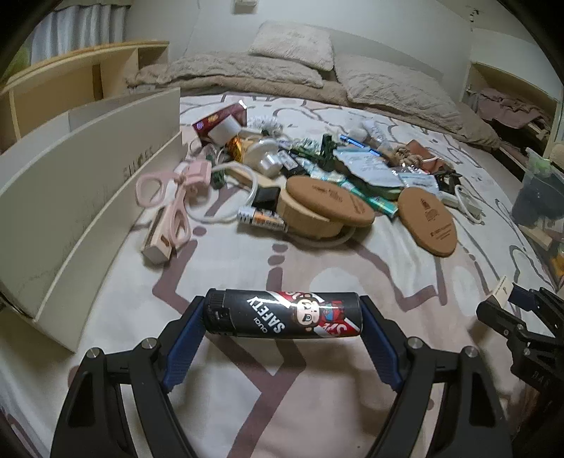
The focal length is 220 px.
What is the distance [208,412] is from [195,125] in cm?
34.7

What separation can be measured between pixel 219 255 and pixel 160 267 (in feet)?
0.17

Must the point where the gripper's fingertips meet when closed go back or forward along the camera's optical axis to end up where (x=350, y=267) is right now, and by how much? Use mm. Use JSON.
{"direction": "forward", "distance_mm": 46}

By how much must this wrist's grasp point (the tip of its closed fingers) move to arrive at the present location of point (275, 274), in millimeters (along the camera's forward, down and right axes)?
(36, -9, -3)

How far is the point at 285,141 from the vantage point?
33.9 centimetres

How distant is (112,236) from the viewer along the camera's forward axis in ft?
0.49

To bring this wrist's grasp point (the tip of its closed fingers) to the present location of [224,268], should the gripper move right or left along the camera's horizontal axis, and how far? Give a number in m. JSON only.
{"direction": "left", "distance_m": 0.043}

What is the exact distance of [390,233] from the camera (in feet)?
0.68

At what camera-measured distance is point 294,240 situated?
0.641ft

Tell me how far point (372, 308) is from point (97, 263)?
198 mm

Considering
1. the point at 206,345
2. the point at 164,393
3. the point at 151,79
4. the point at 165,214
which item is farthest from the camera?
the point at 151,79

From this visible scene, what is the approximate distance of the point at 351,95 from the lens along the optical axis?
68.4cm

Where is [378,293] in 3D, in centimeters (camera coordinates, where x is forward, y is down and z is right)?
(15.6, 4.1, 7.8)

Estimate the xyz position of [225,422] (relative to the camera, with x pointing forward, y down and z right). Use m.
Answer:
(0.084, 0.098, -0.030)

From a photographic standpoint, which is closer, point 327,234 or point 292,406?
point 292,406

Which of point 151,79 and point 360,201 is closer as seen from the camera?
point 360,201

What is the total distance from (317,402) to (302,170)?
24.3 centimetres

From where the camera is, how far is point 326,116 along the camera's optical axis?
522 mm

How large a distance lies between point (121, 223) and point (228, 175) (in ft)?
0.48

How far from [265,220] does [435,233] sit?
7.57 inches

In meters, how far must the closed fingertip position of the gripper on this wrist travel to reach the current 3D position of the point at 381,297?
0.08

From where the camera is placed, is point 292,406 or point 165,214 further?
point 165,214

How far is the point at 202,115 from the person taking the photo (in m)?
0.48

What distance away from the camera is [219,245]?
0.601 ft

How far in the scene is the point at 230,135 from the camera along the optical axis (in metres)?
0.27

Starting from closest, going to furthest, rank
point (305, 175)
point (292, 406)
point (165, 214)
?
point (292, 406)
point (165, 214)
point (305, 175)

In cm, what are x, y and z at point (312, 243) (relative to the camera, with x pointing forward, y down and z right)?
(19.2, 0.1, 2.9)
